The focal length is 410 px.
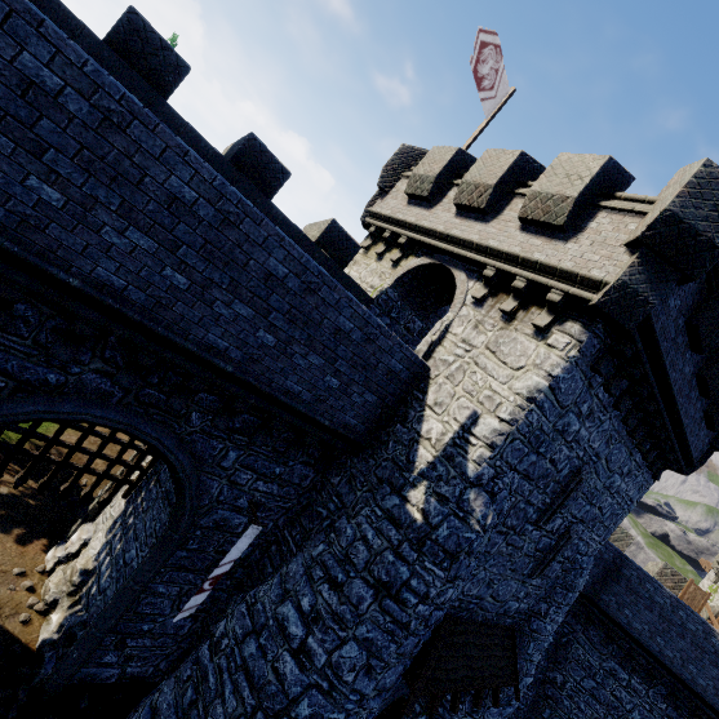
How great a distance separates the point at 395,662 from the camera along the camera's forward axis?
8.32m

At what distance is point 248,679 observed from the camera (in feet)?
27.8

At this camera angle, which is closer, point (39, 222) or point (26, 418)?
point (39, 222)

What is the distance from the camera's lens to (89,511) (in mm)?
12519

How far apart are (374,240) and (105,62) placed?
8.97 meters

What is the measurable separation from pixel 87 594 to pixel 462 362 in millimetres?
11045

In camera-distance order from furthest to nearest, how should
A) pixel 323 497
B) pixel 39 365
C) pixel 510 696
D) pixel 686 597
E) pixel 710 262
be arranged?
pixel 686 597
pixel 510 696
pixel 323 497
pixel 710 262
pixel 39 365

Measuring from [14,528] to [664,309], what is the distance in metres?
18.0

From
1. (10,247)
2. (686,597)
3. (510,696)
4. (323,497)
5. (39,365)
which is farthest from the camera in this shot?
(686,597)

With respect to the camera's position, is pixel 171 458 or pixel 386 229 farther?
pixel 386 229

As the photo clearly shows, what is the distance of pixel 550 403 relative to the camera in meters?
8.46

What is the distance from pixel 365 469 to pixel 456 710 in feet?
21.0

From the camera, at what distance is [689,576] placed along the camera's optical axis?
217 feet

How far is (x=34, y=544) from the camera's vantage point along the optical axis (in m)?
12.6

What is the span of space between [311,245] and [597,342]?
745 cm

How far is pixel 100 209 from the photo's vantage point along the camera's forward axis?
19.3ft

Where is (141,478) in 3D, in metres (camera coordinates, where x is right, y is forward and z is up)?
(-6.01, 11.71, -3.28)

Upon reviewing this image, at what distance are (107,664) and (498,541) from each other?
9.85 meters

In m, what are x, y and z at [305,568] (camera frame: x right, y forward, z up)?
(-1.19, 9.33, -4.68)

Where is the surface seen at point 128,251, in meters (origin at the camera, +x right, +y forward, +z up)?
(-3.41, 6.26, 1.61)

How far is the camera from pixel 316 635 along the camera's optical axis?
8306 millimetres

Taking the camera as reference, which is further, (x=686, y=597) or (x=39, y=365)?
(x=686, y=597)

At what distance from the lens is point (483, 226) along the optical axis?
11.0 meters
